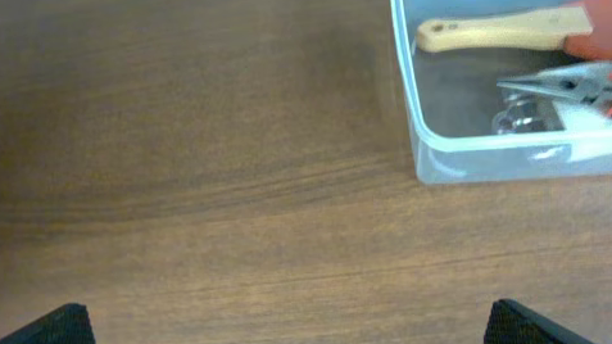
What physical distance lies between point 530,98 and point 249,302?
0.279 m

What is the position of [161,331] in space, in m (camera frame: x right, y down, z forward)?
(-0.114, 0.126, 0.321)

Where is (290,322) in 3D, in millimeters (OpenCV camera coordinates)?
(-12, 113, 310)

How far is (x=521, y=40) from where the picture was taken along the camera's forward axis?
0.346 metres

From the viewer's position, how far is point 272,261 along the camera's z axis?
32.9cm

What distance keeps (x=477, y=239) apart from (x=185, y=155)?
255 millimetres

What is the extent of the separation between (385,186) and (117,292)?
0.779ft

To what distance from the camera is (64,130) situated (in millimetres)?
410

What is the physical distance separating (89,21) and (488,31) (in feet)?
1.364

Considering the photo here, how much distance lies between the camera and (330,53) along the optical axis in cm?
39.6

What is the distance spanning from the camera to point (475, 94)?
0.357m

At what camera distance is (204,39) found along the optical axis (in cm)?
42.6

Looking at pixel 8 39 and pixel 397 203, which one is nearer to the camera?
pixel 397 203

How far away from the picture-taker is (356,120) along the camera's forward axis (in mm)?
365

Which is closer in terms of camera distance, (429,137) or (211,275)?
(429,137)

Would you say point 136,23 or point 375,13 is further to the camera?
point 136,23

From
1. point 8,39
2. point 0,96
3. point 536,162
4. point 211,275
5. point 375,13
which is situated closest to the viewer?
point 536,162

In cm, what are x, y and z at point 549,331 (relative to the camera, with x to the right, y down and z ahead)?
(4.4, 2.9, 7.7)

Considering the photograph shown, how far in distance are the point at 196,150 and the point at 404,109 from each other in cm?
18.8

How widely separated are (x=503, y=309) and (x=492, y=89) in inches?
12.05

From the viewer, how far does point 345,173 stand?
348 mm

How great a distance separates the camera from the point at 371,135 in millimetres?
358

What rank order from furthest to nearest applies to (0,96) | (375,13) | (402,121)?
(0,96), (375,13), (402,121)
